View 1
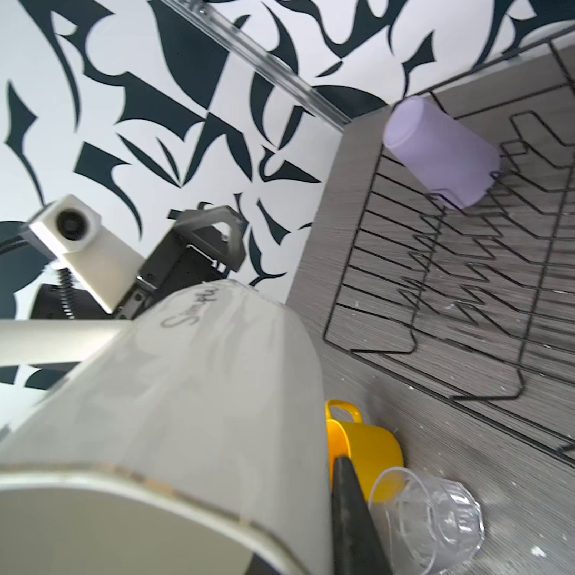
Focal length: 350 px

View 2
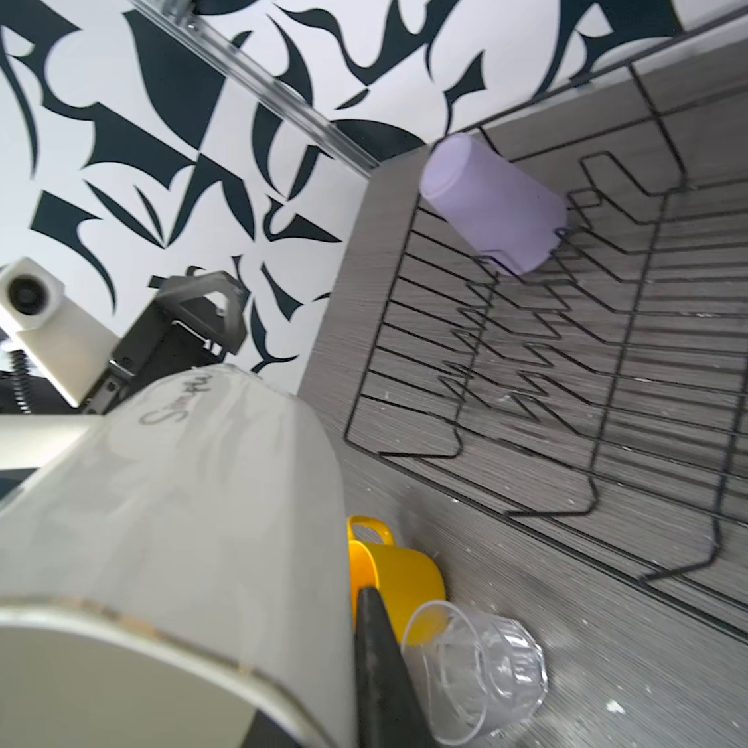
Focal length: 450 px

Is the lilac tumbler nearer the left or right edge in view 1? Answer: right
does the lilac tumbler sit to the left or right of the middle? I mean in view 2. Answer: right
